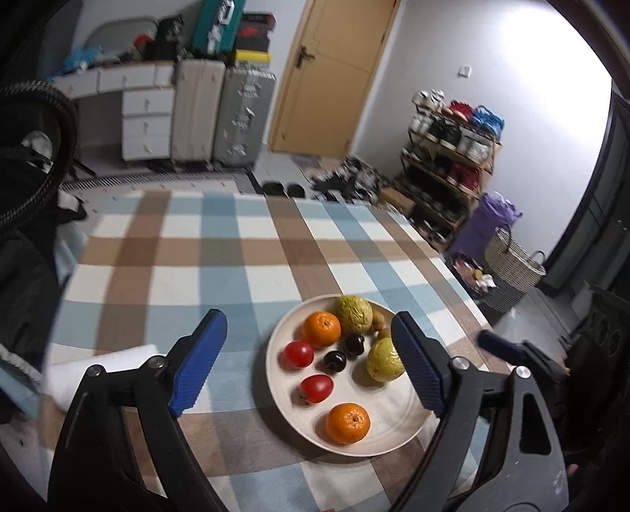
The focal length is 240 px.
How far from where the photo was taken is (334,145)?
2.771 m

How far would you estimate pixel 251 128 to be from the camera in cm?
173.3

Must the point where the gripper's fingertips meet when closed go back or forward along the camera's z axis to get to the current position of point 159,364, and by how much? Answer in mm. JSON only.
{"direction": "back", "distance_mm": 60}

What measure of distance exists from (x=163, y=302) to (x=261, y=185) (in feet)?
5.508

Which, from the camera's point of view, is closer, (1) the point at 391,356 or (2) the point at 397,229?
(1) the point at 391,356

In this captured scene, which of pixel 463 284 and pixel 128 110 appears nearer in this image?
pixel 463 284

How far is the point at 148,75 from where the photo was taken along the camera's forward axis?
111.2 cm

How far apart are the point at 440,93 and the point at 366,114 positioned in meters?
1.237

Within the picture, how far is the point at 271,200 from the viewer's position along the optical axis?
0.584 m

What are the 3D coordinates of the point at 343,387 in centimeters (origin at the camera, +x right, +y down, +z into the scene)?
(4.2, 17.1, 26.1)

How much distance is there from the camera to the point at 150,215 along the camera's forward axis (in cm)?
41.5

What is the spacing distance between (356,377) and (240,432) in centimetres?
15.8

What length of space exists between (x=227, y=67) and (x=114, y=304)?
1898 mm

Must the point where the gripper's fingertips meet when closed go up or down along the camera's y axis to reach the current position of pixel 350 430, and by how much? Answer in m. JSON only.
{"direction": "down", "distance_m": 0.147}

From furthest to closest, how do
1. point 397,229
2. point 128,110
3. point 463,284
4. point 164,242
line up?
point 128,110 → point 463,284 → point 397,229 → point 164,242

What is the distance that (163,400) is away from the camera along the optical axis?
5.5 cm

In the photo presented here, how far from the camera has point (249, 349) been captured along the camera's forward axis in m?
0.276

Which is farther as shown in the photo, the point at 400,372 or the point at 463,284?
the point at 463,284

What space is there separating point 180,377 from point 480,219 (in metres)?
1.778

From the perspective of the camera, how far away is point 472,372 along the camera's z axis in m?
0.064

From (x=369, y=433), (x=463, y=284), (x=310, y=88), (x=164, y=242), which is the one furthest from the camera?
(x=310, y=88)

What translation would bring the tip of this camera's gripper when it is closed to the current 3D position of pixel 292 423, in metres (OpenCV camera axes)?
(-0.016, 0.138, 0.063)

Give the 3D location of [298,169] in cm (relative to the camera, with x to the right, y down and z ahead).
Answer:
(-9.8, -77.5, 233.9)

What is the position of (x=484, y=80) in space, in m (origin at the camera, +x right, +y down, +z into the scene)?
(1.521, -1.444, 1.297)

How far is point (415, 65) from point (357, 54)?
65.8 cm

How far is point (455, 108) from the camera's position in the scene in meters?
1.435

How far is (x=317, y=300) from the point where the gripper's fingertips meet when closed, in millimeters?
204
